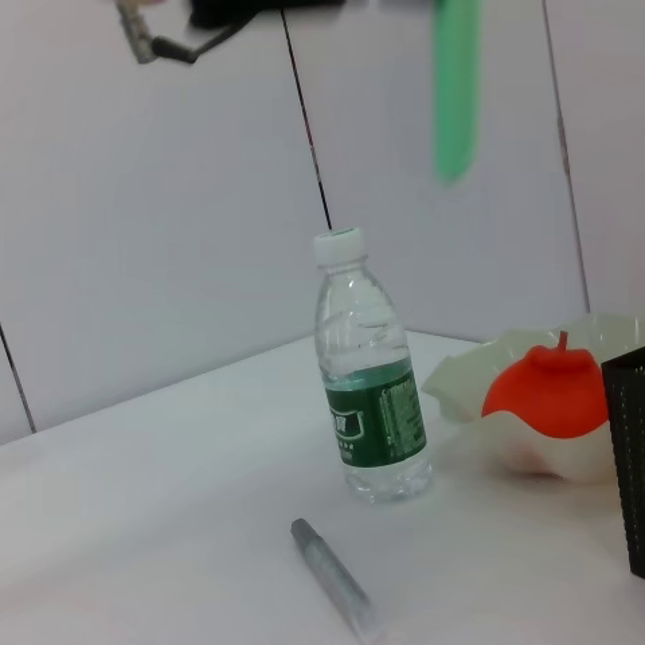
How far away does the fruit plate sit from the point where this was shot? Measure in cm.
59.2
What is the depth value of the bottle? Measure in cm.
50.5
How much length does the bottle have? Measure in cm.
17.6
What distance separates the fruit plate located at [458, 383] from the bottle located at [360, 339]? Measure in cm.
11.9
